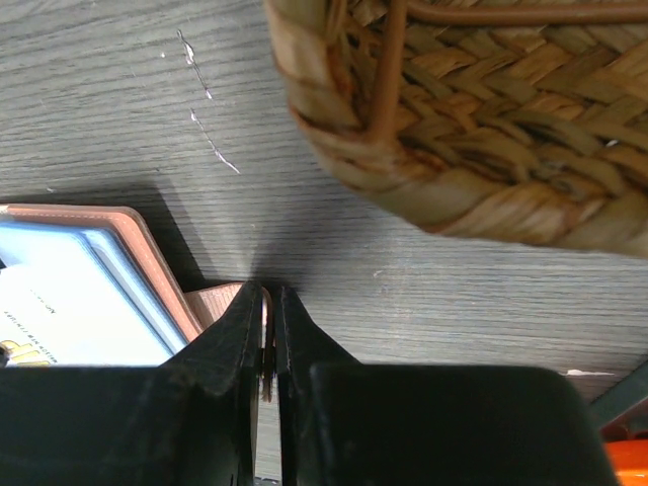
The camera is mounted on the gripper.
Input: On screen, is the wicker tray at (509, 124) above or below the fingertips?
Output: above
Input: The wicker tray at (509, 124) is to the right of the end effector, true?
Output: yes
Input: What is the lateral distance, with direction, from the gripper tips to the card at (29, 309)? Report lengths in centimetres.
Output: left: 9.8 centimetres
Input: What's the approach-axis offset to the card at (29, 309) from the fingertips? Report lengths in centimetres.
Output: 1.0 centimetres
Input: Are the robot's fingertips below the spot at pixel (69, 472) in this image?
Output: no
